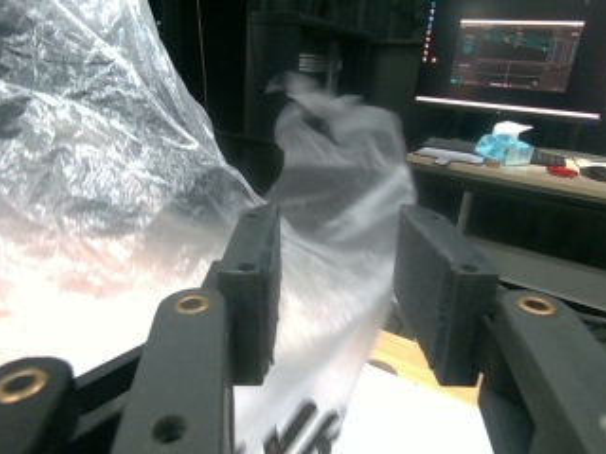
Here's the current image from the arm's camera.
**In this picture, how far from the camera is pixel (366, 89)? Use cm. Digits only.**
204.2

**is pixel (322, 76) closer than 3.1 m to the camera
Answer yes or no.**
yes

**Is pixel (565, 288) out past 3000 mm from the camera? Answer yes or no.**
no

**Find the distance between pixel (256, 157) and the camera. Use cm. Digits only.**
166.6

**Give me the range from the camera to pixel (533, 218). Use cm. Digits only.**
154.9

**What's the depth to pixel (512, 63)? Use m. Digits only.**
1.405

